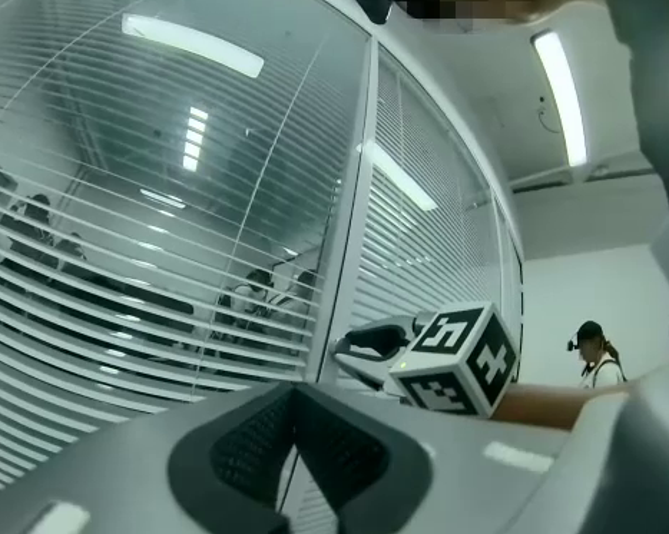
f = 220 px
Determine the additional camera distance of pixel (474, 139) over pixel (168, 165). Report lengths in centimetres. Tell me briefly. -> It's 130.7 cm farther away.
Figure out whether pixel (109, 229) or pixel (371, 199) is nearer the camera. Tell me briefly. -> It's pixel (109, 229).
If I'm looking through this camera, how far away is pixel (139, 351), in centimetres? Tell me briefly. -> About 16.9 cm.
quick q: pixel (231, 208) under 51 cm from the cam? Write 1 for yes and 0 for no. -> 1
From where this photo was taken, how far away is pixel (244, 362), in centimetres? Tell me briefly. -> 24.8 cm from the camera.
